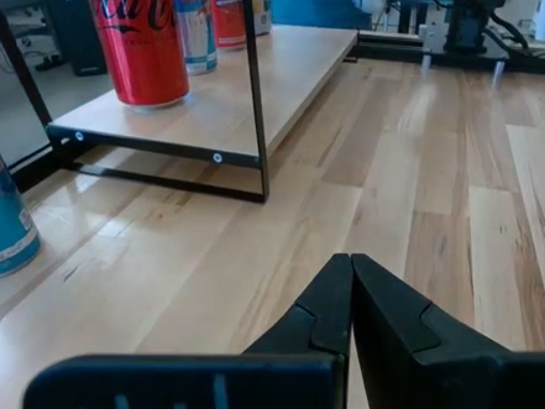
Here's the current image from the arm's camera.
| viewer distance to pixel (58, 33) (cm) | 316 |
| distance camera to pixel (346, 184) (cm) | 35 |
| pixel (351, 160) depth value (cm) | 38 |
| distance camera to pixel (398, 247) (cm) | 28 |
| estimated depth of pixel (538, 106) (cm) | 46 |
